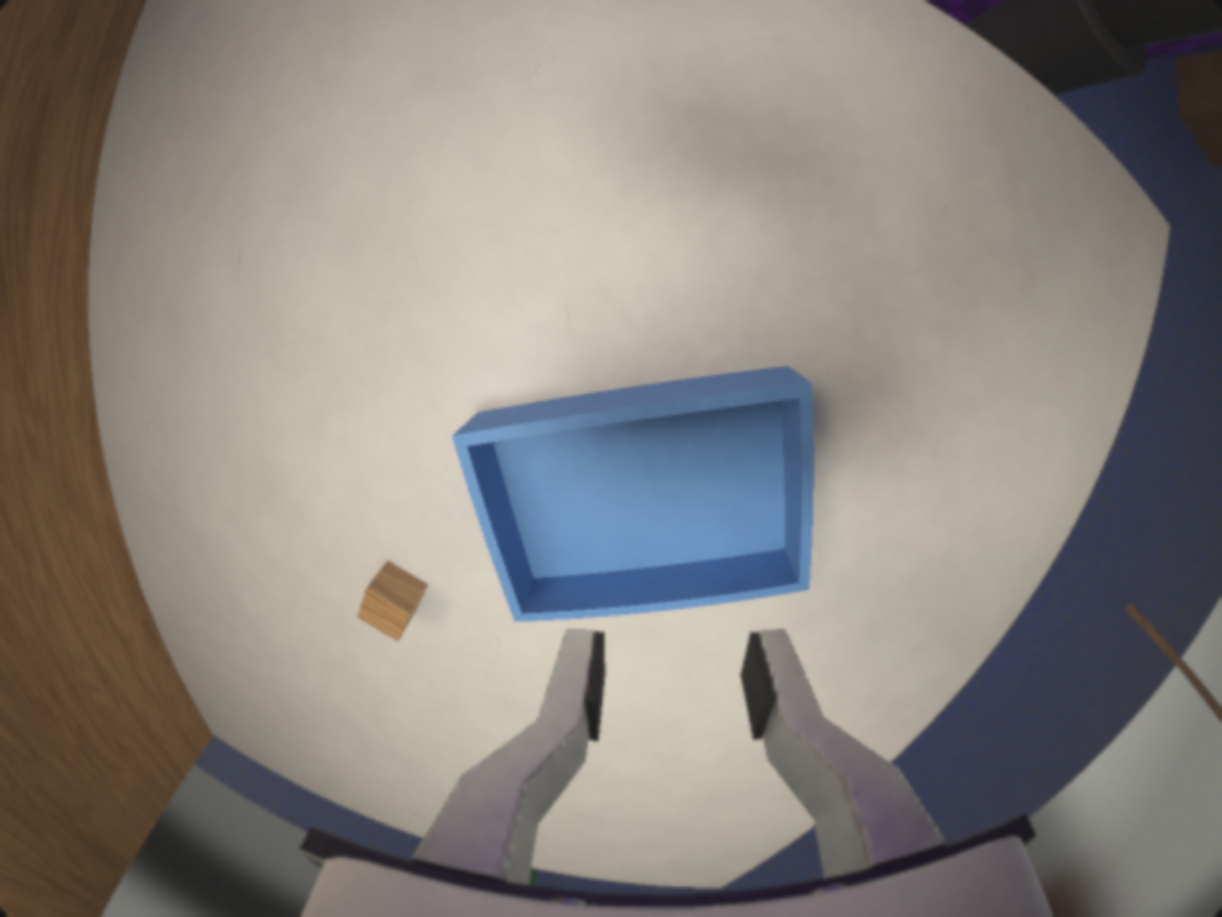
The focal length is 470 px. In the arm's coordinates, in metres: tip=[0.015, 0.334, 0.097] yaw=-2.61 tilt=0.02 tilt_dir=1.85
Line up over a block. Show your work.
Block: at (392, 600)
Where the gripper would land: (661, 452)
Error right in the image: about -0.154 m
Error up in the image: about -0.086 m
Image right, in the arm's axes = (cos(yaw), sin(yaw)) = (cos(-2.61), sin(-2.61)) = (-0.862, -0.507)
Image up, in the arm's axes = (-sin(yaw), cos(yaw)) = (0.507, -0.862)
Move = error right * image right + error up * image up = -0.154 * (-0.862, -0.507) + (-0.086) * (0.507, -0.862) = (0.089, 0.152) m
Target = tip + move = (0.015, 0.334) + (0.089, 0.152) = (0.104, 0.486) m
Distance to move = sqrt(0.089^2 + 0.152^2) = 0.176 m
Lined up already (within 0.02 m)? 0.176 >= 0.02, so no
